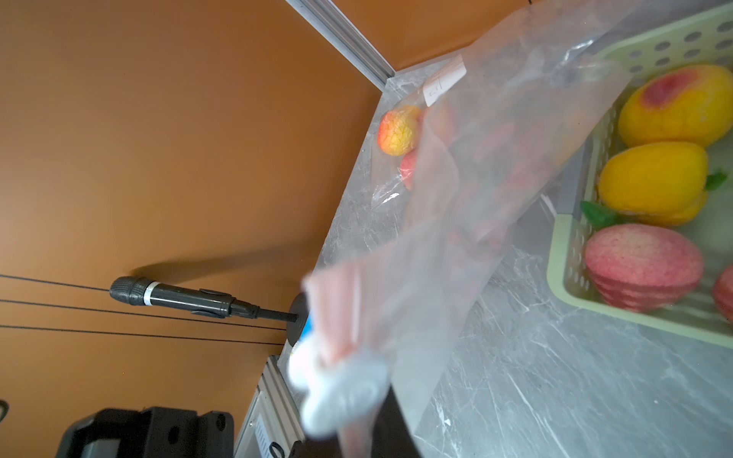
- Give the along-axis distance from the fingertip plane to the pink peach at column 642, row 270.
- roughly 8.7 centimetres
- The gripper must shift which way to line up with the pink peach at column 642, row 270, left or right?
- right
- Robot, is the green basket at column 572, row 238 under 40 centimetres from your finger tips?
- yes
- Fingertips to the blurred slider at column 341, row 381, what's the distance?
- roughly 2.0 centimetres
